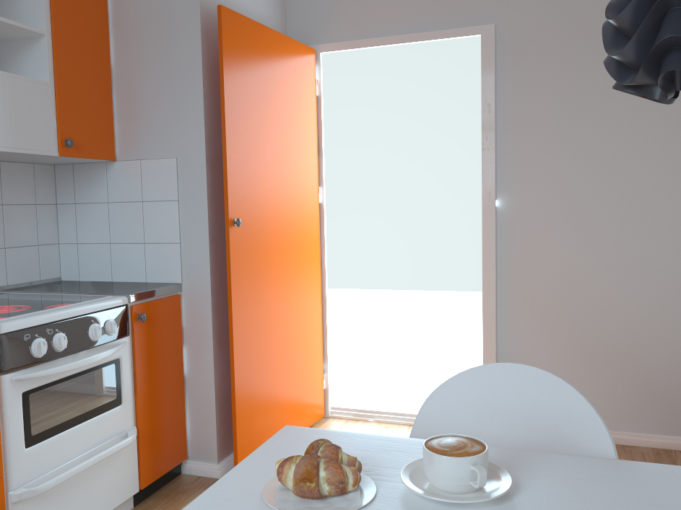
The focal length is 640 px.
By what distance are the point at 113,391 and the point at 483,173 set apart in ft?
6.56

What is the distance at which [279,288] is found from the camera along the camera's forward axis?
10.2ft

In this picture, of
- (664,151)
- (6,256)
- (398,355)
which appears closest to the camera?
(6,256)

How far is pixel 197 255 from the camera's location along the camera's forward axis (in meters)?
2.78

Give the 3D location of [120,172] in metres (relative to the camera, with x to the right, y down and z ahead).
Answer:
(-0.99, -0.37, 2.87)

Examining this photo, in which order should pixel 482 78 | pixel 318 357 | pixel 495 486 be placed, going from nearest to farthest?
pixel 495 486
pixel 482 78
pixel 318 357

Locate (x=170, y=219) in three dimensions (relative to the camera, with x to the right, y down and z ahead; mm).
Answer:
(-746, -155, 2800)

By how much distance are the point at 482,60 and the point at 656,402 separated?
185cm

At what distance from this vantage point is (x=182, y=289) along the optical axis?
2.81 m

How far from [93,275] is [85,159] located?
21.8 inches

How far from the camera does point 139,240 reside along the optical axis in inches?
113

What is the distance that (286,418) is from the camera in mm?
3175

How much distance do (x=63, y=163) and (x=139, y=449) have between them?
4.42 ft

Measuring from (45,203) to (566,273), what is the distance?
251 cm

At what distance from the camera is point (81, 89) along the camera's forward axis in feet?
8.72

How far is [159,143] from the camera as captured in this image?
2.79 meters

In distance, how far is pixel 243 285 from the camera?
2.80 metres

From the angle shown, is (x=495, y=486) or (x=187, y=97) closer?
(x=495, y=486)

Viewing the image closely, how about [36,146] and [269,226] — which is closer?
[36,146]

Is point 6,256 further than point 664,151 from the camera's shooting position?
No

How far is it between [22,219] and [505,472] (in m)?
2.53

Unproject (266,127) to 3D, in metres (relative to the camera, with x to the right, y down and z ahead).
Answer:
(-0.34, -0.59, 2.97)

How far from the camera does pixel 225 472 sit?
286cm
